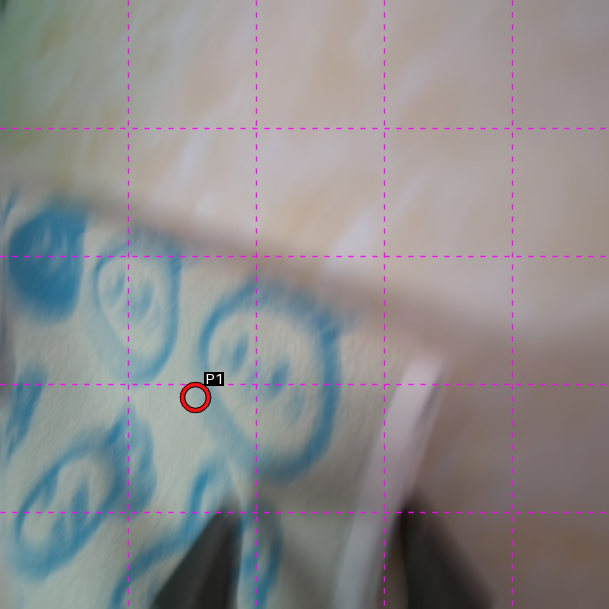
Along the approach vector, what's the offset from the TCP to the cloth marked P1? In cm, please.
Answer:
That'd be 2.7 cm.
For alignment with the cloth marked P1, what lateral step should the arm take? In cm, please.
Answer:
Estimate: 3.6 cm left.
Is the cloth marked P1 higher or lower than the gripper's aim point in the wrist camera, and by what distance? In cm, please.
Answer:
That's 1.8 cm up, gripper frame.
